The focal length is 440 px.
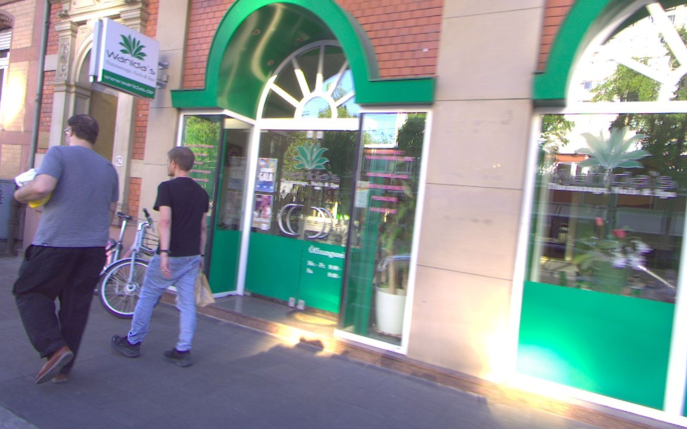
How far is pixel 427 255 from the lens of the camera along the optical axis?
3.92 meters

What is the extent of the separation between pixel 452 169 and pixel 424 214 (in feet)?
1.50

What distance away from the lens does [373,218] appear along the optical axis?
4.37m

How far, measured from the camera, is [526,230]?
3.69m

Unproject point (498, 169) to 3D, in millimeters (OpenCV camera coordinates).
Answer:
(1309, -368, 3660)

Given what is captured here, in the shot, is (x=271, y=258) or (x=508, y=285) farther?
(x=271, y=258)

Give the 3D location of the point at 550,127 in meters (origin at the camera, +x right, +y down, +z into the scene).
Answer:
(1.83, -0.74, 3.83)

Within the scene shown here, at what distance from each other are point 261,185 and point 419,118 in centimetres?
237

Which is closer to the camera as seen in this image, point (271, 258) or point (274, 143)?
point (271, 258)

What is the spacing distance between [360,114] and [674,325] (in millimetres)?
3108

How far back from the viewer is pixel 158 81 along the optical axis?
5.85m

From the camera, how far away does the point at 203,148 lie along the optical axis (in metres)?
5.78

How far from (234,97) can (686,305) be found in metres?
4.91

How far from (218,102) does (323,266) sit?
224 centimetres

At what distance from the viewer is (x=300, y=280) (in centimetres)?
539

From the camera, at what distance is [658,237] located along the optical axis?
30.1 feet

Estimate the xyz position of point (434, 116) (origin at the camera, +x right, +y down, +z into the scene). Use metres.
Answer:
(0.82, -0.85, 3.98)

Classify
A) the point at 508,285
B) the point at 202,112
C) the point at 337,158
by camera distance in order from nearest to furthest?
1. the point at 508,285
2. the point at 202,112
3. the point at 337,158

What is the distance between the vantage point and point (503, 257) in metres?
3.62

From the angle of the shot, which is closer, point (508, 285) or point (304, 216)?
point (508, 285)

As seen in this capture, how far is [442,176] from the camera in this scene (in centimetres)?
388

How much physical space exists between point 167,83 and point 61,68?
2.72 meters

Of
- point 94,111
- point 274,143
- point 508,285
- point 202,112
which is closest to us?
point 508,285
